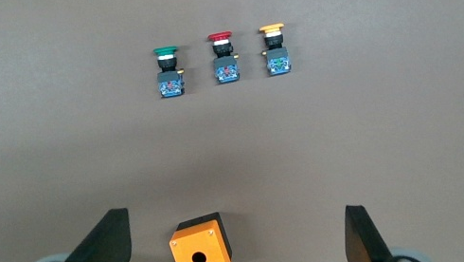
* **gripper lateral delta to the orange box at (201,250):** 3.1 in left
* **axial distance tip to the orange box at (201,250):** 14.4 in
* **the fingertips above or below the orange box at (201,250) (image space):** above
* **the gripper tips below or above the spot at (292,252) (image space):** above
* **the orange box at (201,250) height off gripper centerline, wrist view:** 9.5 in down
